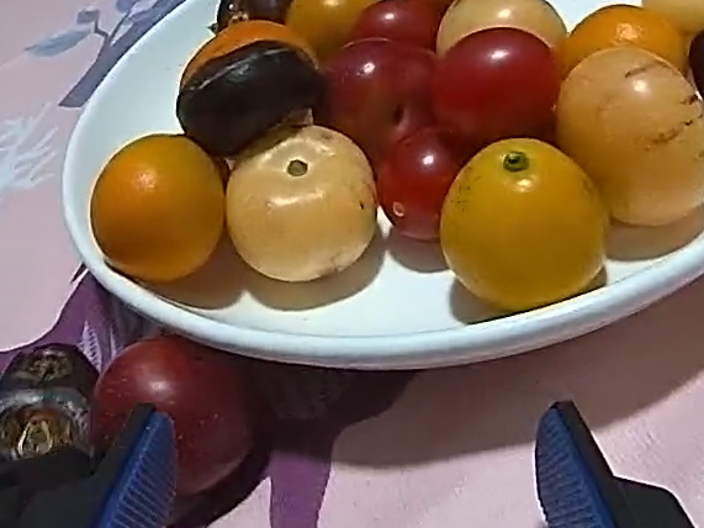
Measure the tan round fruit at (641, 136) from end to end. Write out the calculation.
Actual span: about 4.2 cm
Edges: (585, 59), (695, 209)
Apparent span = sqrt((695 - 585)^2 + (209 - 59)^2) = 186 px
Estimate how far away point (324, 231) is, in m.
0.183
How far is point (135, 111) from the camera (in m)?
0.270
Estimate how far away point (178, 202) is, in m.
0.177
